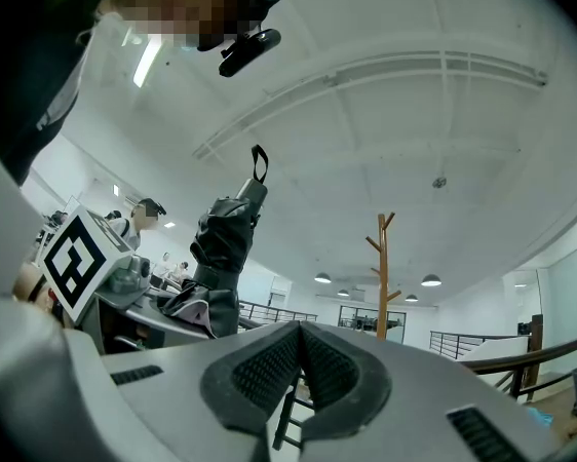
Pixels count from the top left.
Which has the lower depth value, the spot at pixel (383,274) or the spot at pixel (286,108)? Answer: The spot at pixel (383,274).
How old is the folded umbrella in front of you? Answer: Can't tell from a photo.
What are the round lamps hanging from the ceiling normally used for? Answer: They are used to light up the room.
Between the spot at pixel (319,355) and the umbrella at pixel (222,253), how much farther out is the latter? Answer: ~0.08 m.
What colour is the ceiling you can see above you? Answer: The ceiling is white.
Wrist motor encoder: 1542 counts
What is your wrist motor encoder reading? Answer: My wrist motor encoder reads 1542 counts.
